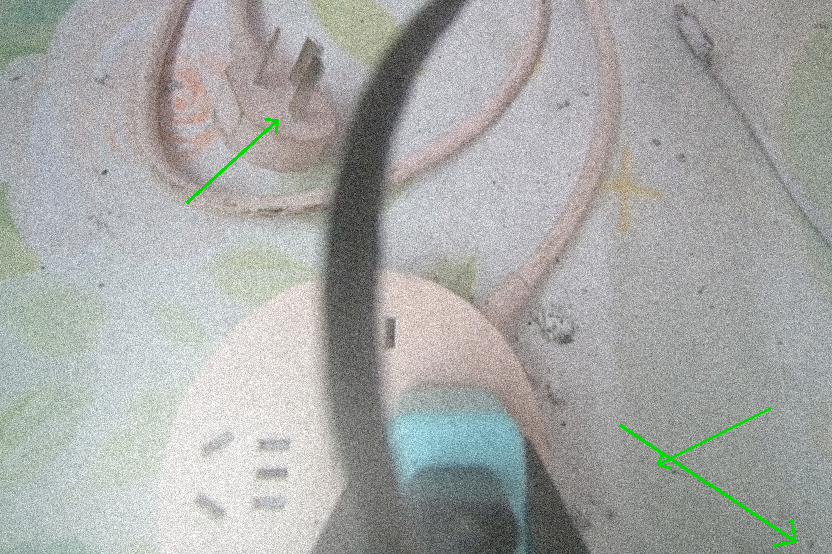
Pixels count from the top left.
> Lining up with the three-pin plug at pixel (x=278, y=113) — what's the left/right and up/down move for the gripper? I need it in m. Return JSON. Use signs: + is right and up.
{"right_m": -0.053, "up_m": 0.057}
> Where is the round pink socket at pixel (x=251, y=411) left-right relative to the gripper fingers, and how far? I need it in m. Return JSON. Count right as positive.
{"right_m": -0.052}
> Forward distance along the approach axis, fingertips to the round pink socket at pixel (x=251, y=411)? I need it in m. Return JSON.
{"estimate_m": 0.019}
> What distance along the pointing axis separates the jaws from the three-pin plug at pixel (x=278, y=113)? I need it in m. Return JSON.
{"estimate_m": 0.072}
